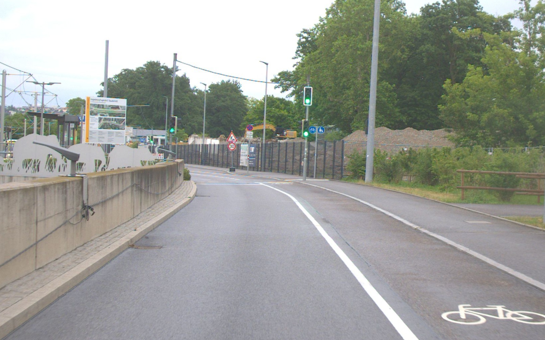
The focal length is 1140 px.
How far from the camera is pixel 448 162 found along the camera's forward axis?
1763 inches

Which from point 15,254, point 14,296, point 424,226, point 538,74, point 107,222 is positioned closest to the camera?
point 14,296

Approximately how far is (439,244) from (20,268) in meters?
8.60

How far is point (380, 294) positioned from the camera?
12.3 metres

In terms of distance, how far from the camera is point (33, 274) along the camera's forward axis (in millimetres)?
12306

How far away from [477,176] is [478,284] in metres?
28.3

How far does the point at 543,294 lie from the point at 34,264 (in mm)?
5523

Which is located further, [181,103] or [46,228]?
[181,103]

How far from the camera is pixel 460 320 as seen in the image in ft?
34.3

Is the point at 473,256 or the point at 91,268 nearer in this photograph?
the point at 91,268

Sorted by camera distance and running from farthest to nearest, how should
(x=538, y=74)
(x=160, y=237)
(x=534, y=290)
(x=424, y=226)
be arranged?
(x=538, y=74)
(x=424, y=226)
(x=160, y=237)
(x=534, y=290)

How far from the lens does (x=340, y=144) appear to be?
62.4 m

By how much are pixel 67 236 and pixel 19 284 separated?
2857 mm

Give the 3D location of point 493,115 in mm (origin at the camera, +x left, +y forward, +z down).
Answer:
(-11101, 57308, -2713)

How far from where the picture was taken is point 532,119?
58.2 meters

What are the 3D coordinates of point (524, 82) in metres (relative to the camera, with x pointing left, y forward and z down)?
(-12.87, 58.46, -4.47)

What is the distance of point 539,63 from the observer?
58.4m

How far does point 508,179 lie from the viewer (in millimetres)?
34733

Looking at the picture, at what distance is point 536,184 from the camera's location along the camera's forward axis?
38640mm

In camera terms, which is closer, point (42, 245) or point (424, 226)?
point (42, 245)

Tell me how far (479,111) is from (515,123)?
414 cm

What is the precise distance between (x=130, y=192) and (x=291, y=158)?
57.2m

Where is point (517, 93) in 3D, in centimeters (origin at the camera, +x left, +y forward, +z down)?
(-1315, 6132, -406)
